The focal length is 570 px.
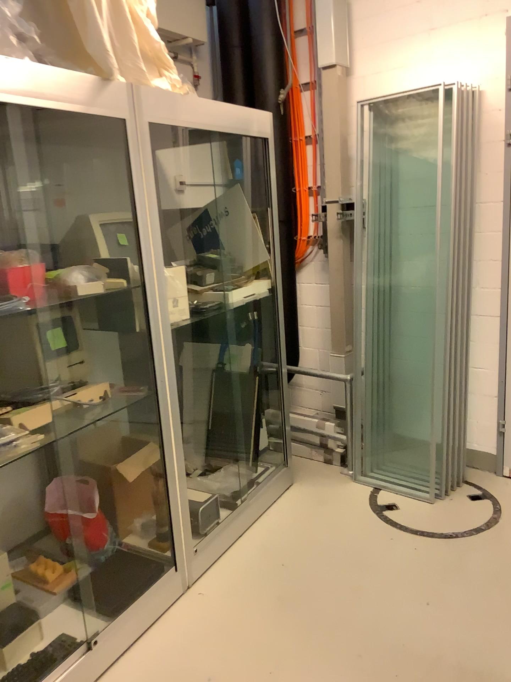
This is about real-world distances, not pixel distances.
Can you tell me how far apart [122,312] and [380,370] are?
5.32ft

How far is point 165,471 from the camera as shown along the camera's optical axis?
2.28 meters

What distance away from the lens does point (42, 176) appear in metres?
2.68

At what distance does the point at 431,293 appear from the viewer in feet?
10.2

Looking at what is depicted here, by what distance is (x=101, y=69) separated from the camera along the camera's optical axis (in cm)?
198

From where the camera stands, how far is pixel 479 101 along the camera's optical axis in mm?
2818

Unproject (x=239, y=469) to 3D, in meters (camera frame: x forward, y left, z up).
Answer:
(3.14, 0.08, -0.75)

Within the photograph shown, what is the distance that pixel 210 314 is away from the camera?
3.15 metres

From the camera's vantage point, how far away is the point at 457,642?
1991 mm

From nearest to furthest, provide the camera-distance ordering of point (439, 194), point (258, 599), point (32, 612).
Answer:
point (32, 612) → point (258, 599) → point (439, 194)

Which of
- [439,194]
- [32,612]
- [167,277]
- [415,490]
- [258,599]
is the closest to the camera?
[32,612]

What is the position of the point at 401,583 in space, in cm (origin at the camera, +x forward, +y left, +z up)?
(231, -60, -101)

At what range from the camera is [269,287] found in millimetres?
3025

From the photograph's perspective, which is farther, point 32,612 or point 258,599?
point 258,599

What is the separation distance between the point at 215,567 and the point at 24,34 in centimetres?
219

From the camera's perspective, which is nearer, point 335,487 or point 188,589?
point 188,589

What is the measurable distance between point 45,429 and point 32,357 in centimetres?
25

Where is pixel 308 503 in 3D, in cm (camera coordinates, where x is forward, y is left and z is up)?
(298, -29, -89)

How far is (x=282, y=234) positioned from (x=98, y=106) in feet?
6.16

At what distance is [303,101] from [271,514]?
7.94ft

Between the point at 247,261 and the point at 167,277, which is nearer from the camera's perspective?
the point at 167,277

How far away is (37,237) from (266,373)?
57.5 inches

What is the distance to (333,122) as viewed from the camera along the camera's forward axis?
338 cm
